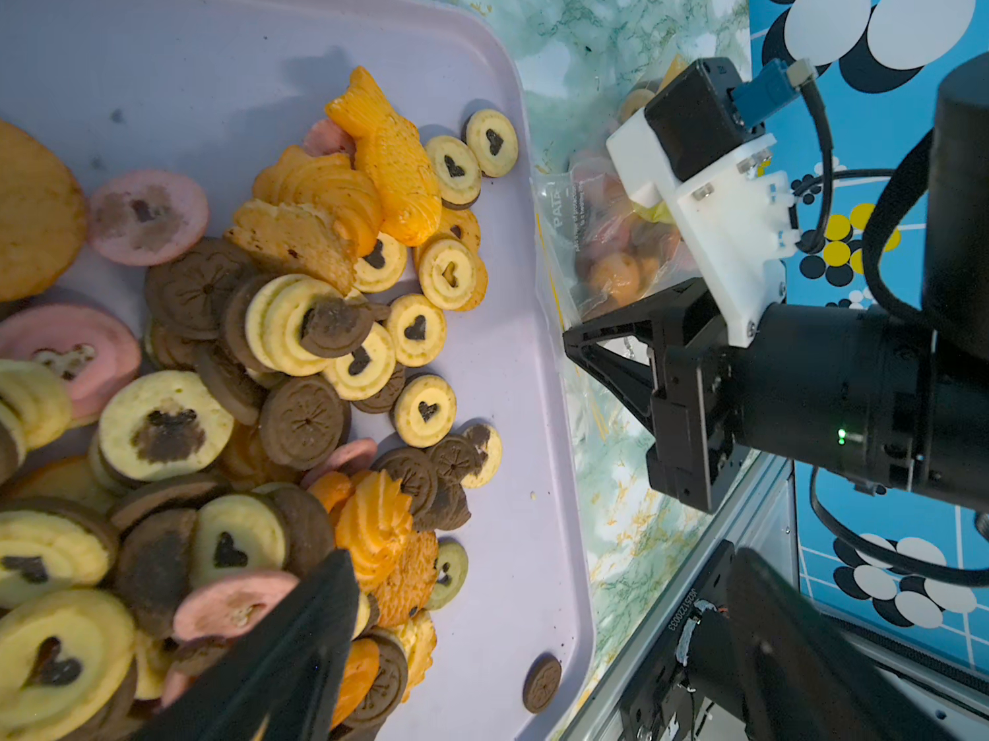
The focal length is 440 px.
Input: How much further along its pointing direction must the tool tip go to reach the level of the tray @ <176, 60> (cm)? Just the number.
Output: 10.1
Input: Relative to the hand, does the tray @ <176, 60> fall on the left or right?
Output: left
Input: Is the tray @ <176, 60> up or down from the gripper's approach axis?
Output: up
